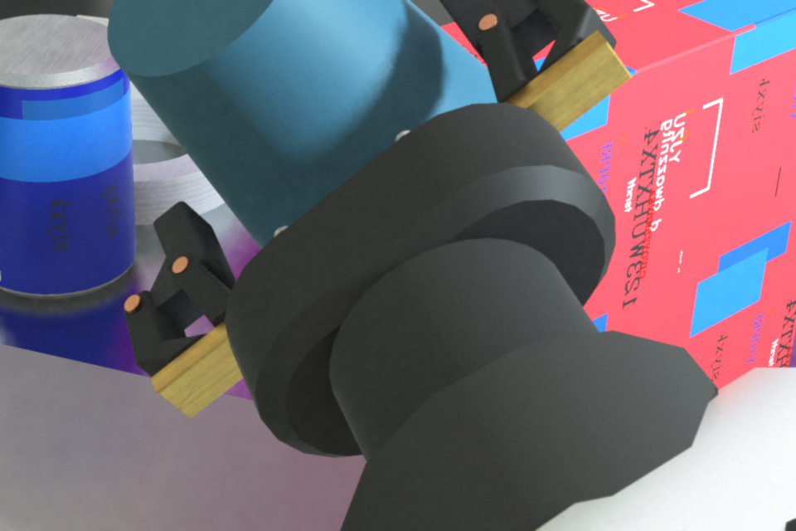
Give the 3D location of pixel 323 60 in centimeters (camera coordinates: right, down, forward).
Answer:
(-1.7, -4.7, 39.9)

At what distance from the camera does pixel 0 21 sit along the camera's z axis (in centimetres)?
77.7

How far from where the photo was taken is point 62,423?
0.70 meters

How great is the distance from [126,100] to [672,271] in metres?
0.30

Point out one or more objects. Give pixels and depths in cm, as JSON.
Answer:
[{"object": "can", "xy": [63, 158], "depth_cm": 74.8}]

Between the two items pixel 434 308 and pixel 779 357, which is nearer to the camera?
pixel 434 308

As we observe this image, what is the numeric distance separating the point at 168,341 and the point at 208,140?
0.05 m

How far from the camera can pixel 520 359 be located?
0.31m

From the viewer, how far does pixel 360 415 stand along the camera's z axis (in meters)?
0.34

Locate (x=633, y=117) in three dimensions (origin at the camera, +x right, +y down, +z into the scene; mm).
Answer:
(69, -43, 511)

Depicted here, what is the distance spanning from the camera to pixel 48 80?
0.73 meters

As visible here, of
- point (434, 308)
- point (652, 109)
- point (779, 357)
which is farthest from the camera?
point (779, 357)

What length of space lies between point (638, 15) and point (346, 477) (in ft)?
0.76

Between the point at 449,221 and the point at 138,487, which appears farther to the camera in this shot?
the point at 138,487

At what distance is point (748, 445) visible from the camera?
0.936 feet

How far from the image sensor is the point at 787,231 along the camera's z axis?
604 mm

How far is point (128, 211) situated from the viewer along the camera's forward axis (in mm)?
791

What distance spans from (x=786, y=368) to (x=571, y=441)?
0.05 m
